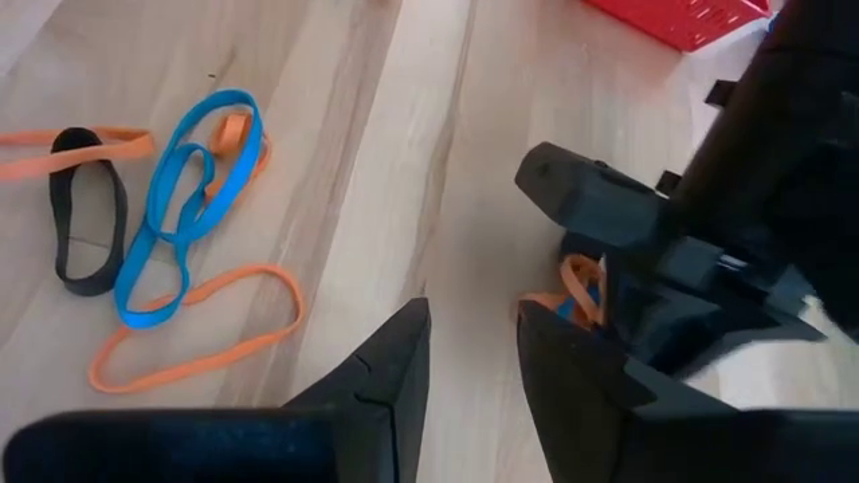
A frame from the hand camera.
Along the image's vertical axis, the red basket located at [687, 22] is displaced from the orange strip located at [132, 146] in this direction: up.
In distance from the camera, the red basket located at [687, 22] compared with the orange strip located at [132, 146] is farther.
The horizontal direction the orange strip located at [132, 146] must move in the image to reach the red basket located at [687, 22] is right.
